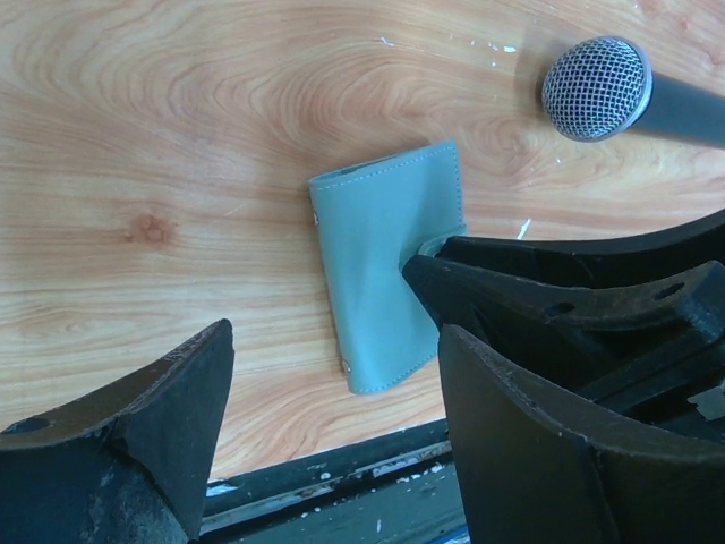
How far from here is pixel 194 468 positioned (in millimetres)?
108

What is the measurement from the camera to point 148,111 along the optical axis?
0.537 feet

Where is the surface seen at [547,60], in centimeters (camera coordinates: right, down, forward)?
(10.1, -11.6, 27.3)

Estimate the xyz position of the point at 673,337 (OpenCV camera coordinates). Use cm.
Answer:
(7.6, 1.6, 12.3)

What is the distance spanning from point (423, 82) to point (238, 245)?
11.4 cm

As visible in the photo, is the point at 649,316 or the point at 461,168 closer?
the point at 649,316

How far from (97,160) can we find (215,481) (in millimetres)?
148

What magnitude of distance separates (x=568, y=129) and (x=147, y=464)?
0.25 m

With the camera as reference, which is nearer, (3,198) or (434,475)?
(3,198)

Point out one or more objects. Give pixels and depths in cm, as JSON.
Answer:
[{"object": "black microphone", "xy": [644, 101], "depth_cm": 24.3}]

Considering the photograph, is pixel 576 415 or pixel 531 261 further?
pixel 531 261

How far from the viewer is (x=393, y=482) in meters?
0.29

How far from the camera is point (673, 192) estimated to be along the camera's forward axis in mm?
395

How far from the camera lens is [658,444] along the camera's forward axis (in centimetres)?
6.7

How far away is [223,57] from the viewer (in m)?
0.17

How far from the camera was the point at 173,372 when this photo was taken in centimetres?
9.9

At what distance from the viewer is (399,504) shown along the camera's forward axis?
0.30 m

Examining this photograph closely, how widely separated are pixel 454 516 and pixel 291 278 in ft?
0.75
